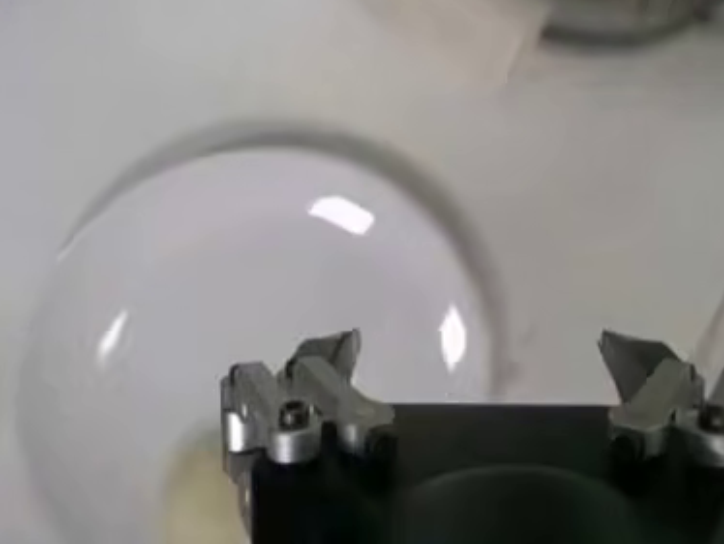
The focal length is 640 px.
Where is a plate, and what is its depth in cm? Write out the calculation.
Location: (262, 250)
Opposite edges: (18, 418), (448, 231)
Span in pixels = √((448 − 18)² + (418 − 231)²) = 469 px
Physical span ≈ 31.0 cm
Distance from the camera = focal length × physical span / span in pixels = 640 × 31.0 / 469 = 42.3 cm
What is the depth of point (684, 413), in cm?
15.6
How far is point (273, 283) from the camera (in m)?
0.448
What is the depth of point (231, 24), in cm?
44.6
